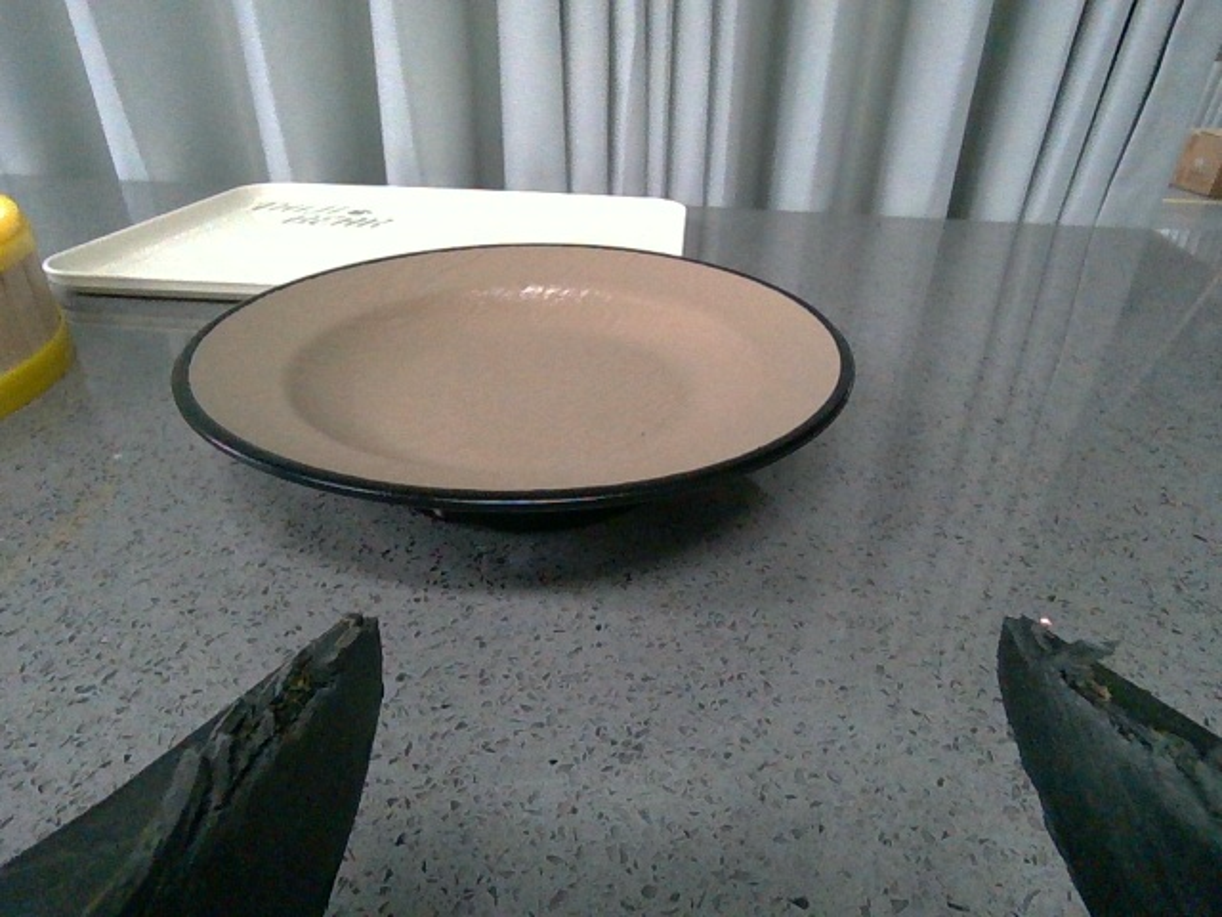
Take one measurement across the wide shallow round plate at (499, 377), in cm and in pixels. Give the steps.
True size ~ 20.6 cm
Opposite edges: (174, 378), (850, 378)
Size in pixels = 850 - 174 = 676 px
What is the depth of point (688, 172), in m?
0.67
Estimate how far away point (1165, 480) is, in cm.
28.4
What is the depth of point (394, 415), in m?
0.28
